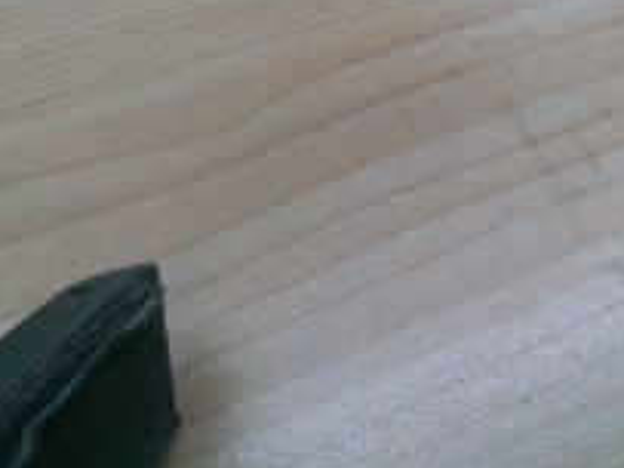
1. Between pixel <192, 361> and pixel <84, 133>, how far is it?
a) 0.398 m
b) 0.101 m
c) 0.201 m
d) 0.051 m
d) 0.051 m
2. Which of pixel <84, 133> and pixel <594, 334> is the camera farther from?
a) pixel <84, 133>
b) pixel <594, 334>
a) pixel <84, 133>
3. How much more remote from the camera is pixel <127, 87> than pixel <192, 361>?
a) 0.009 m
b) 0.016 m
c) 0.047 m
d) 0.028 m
d) 0.028 m
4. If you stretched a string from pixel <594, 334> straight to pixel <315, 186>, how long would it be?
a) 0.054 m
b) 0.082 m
a) 0.054 m
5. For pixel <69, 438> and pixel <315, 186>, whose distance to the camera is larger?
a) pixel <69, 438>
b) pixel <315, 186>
b) pixel <315, 186>
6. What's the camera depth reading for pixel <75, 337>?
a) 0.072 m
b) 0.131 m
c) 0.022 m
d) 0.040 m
a) 0.072 m
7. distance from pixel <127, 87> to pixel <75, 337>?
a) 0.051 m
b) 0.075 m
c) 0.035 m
b) 0.075 m
